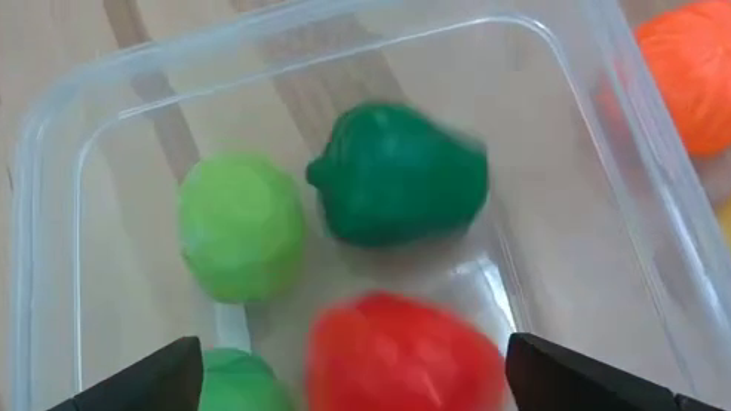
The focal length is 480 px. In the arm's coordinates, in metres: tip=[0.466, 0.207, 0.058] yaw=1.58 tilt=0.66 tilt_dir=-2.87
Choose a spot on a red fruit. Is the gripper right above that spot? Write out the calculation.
Red fruit: pixel (398, 393)
Going straight down, the gripper lands at: (365, 361)
Gap right in the image ≈ 0.008 m
Gap up in the image ≈ -0.009 m
Image right, in the arm's axes = (cos(yaw), sin(yaw)) = (cos(1.58), sin(1.58)) = (-0.009, 1.000)
Image up, in the arm's axes = (-sin(yaw), cos(yaw)) = (-1.000, -0.009)
Move = gap right · image right + gap up · image up = 0.008 · (-0.009, 1.000) + (-0.009) · (-1.000, -0.009) = (0.009, 0.008) m
Goal = tip + move = (0.466, 0.207) + (0.009, 0.008) = (0.475, 0.215) m
Length of the move = √(0.009² + 0.008²) = 0.012 m
Lined up (within 0.02 m)? 0.012 < 0.02, so yes
